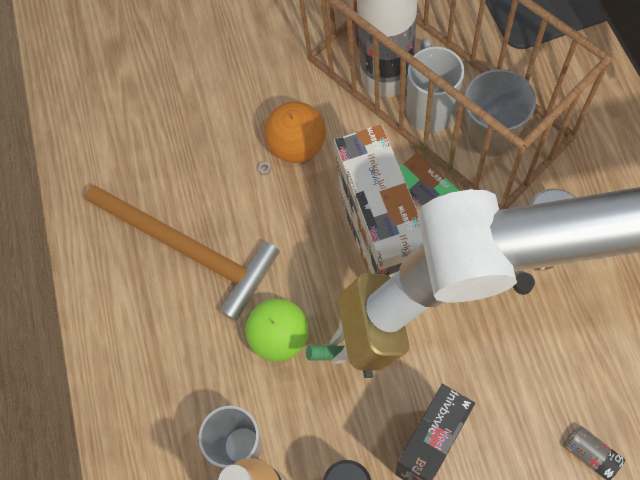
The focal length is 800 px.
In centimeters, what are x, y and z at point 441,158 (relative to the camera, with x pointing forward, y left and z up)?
(110.9, -16.8, 11.2)

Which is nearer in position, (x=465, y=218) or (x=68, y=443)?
(x=465, y=218)

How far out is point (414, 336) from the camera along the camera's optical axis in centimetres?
103.5

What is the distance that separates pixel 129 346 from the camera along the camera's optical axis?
1.06 metres

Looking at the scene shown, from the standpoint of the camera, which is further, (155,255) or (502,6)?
(502,6)

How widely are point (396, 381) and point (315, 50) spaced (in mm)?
499

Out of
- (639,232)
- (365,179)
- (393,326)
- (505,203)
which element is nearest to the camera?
(639,232)

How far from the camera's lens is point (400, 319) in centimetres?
79.5

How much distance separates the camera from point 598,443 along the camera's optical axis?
94.3 cm

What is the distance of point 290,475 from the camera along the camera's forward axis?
98.6cm

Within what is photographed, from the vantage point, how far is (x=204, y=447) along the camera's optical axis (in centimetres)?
91.4

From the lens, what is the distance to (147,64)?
1.21m

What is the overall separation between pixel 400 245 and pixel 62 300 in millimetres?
492

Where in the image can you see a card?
(424, 180)

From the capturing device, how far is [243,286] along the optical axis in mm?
1049

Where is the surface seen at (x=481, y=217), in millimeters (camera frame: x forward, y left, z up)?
(693, -139, 19)

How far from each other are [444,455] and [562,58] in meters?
0.63

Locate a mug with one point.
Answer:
[441, 101]

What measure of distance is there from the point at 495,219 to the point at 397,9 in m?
0.39
